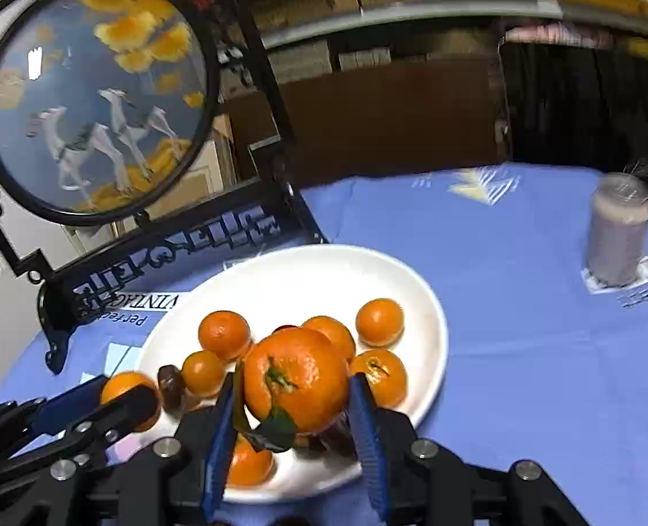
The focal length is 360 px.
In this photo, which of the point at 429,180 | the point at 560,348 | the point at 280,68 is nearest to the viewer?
the point at 560,348

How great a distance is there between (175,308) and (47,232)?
1.194 meters

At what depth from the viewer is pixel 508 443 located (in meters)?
0.181

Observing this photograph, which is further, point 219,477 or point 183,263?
point 183,263

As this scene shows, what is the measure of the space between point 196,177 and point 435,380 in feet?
3.762

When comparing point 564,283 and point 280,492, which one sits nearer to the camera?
point 280,492

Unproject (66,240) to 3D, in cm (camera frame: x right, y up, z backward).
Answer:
(-102.8, 11.2, -115.5)

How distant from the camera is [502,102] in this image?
2.810 feet

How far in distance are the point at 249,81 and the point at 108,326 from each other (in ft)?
1.137

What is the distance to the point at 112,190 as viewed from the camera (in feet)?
1.152

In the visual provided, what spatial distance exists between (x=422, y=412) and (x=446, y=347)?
5.1 centimetres

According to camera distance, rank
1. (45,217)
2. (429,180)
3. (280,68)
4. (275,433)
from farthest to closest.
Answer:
(280,68), (429,180), (45,217), (275,433)

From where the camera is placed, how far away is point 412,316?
0.881 feet

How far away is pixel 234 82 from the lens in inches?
41.59

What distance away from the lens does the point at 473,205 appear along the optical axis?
0.418 metres

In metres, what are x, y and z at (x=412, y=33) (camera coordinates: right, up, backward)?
(0.280, 0.699, -0.893)

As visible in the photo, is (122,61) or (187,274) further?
(187,274)

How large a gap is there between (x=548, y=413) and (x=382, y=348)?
5.40 inches

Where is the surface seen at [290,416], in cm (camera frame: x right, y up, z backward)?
(-1.0, -4.9, -10.7)

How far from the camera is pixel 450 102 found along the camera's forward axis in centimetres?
90.0

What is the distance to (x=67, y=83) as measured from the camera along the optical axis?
10.89 inches

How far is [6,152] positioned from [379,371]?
459 mm

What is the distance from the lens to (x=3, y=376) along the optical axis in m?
0.825
